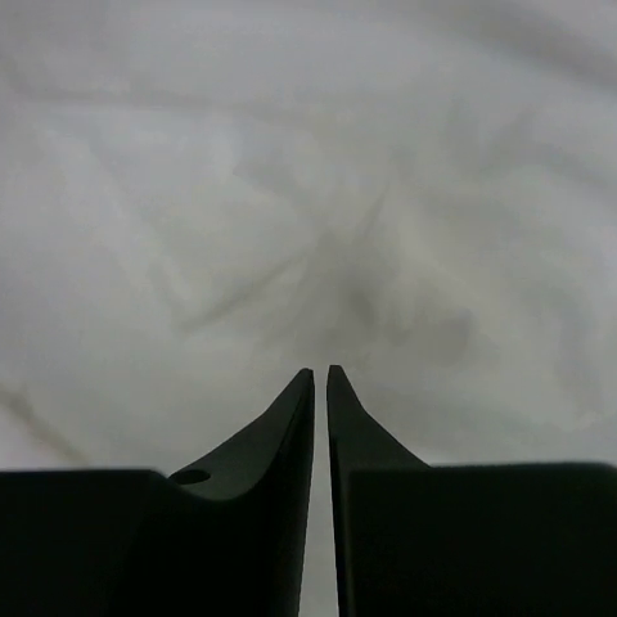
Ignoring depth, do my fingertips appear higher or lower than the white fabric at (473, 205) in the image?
Lower.
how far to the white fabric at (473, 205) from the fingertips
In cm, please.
Roughly 7.7 cm.
